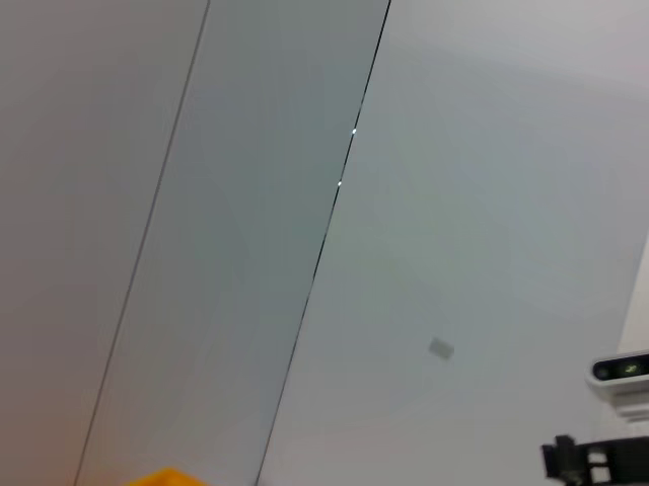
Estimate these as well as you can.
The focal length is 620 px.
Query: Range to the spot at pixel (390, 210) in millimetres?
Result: 847 mm.
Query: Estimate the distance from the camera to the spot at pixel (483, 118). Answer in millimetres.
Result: 817 mm.
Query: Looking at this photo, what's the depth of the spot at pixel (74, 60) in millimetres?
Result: 388 mm.
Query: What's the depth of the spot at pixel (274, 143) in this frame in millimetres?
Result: 661 mm.
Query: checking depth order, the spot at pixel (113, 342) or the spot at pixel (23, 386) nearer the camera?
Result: The spot at pixel (23, 386).
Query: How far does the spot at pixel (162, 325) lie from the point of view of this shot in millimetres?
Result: 553 mm.
